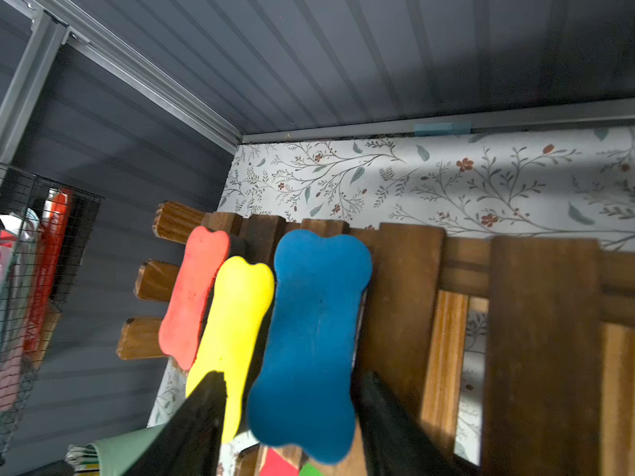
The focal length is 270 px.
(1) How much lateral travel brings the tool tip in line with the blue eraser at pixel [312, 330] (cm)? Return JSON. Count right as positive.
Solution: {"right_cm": 0.6}
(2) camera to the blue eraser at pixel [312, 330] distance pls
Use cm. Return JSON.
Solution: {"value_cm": 9.8}
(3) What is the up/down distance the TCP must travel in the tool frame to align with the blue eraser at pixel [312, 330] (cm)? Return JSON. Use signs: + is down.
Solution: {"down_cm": -1.5}
